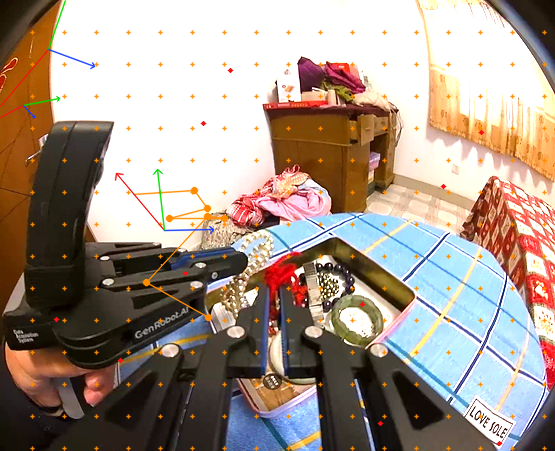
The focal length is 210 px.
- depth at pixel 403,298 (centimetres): 20
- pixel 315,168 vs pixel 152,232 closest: pixel 152,232
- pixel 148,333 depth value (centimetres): 8
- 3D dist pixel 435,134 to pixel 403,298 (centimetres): 205
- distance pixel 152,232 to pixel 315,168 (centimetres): 101
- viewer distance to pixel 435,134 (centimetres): 134
